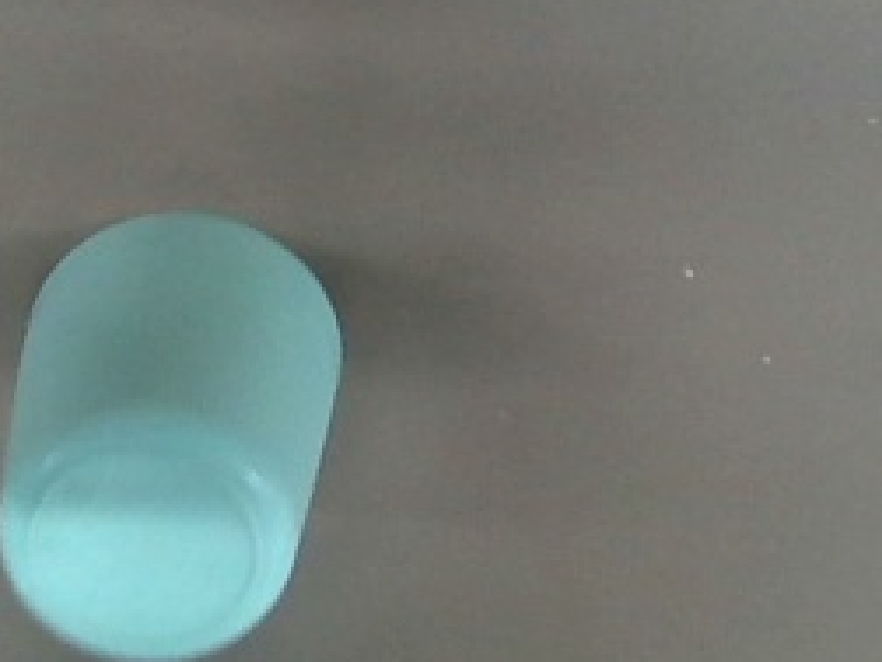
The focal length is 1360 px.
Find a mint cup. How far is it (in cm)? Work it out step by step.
Pixel: (176, 362)
Opposite edges: (14, 404), (315, 471)
Span in the image = sqrt((315 - 14)^2 + (471 - 404)^2) = 308 px
Actual span ≈ 6.1 cm
Distance = focal length * actual span / span in the image = 1360 * 6.1 / 308 = 26.9 cm
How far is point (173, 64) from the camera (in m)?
0.30
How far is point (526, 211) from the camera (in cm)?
31.8
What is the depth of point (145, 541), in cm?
25.0
